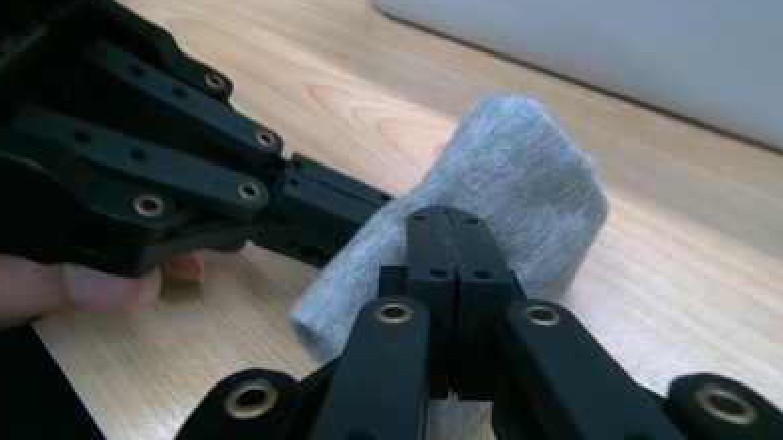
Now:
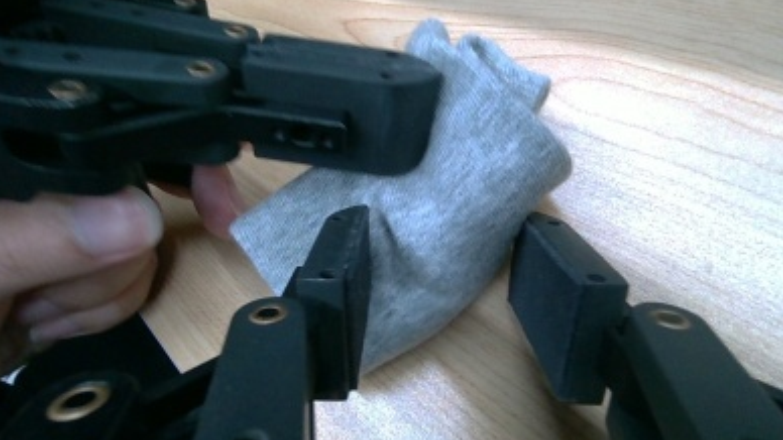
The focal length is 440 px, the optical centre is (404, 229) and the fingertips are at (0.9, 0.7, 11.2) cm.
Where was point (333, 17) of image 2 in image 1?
[299, 78]
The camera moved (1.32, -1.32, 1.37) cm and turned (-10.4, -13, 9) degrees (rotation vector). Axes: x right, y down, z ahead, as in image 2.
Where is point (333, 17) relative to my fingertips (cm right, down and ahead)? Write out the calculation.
Same point in image 1: (299, 78)
Lens distortion: small
Corrected for the turn = (299, 78) rotated by (10.4, 13, -9) degrees = (367, 1)
Parallax in x = 367 - 333 = 34 px
Pixels from centre = 367 - 404 = -37 px
Depth = (focal length * move right - pixels from centre * move ahead) / parallax = (440 * 1.32 - (-37) * 1.37) / 34 = (580.8 - (-50.69)) / 34 = 631.49 / 34 = 18.6 cm
Right of the camera = (x - centre x) * depth / focal length = (333 - 404) * 18.6 / 440 = -3.0 cm
Down from the camera = (y - centre y) * depth / focal length = (17 - 229) * 18.6 / 440 = -9.0 cm
From the fingertips = (right, down, depth) - fingertips = (-3.0, -9.0, 18.6) - (0.9, 0.7, 11.2) = (-3.9, -9.7, 7.4) cm
Would closing now pinch that exact spot? no
